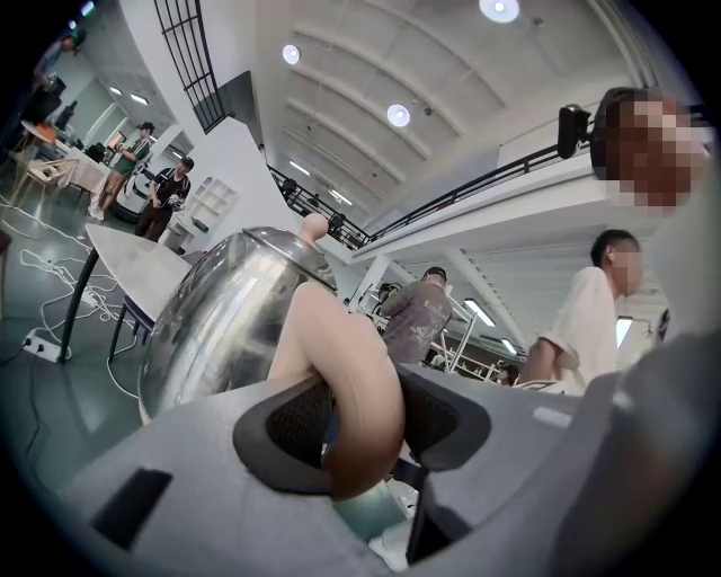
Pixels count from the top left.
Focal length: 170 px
Is the point at (215,196) farther from the camera than the point at (451,209), or is it the other way around?
Answer: The point at (215,196).
Answer this for the image: the point at (309,136) closer to the camera than the point at (375,284)? Reply YES or NO.
Answer: NO.
Figure out whether the point at (259,156) or the point at (439,312) is nearer the camera.
Answer: Going with the point at (439,312).
Judge whether the point at (341,286) lies more than 3.6 m away from the camera. Reply YES or NO.
Answer: YES.
In three-dimensional space, how far apart are the point at (451,209) and the point at (375,284) (m)?
Answer: Straight line: 1.99 m.
Distance from the point at (309,136) to the point at (439,312) (m)?
Answer: The distance is about 7.91 m.
